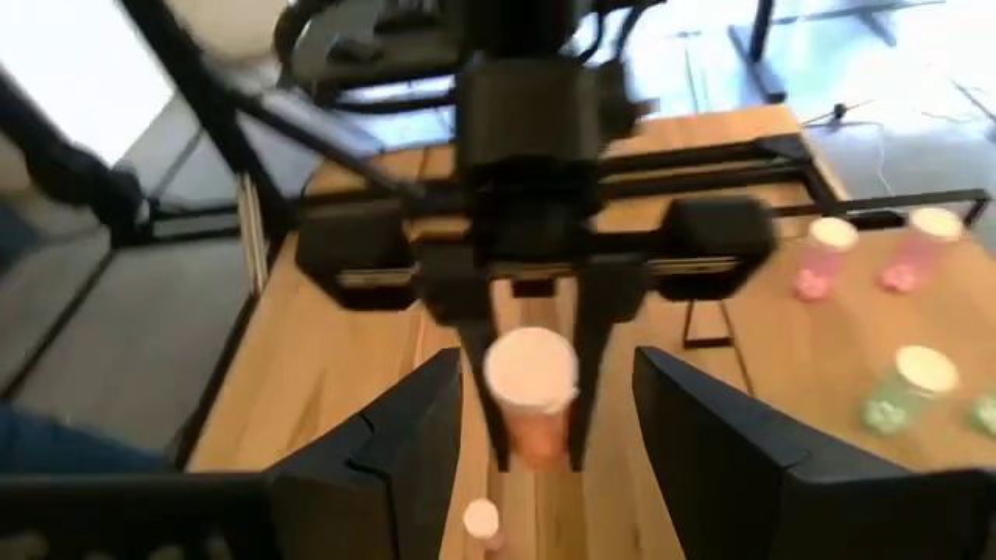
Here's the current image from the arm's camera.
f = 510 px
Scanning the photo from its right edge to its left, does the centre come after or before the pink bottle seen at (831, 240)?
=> after
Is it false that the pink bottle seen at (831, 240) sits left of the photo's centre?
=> yes
